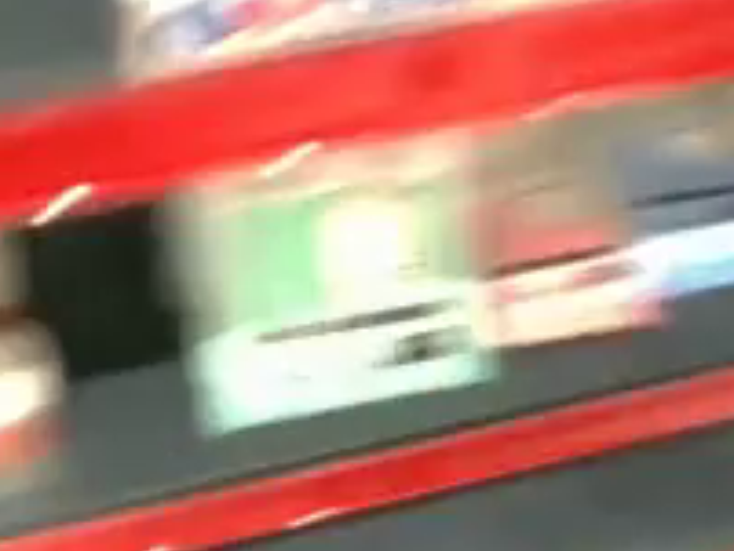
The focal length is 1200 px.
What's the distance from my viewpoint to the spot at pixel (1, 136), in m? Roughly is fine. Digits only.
0.39
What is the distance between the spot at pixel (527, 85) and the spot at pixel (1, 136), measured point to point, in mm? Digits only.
185
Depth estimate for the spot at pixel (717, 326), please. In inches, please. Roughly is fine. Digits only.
34
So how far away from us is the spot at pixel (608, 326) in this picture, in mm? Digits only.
826
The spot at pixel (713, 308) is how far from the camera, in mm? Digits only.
864
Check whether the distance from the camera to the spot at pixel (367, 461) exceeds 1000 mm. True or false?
false
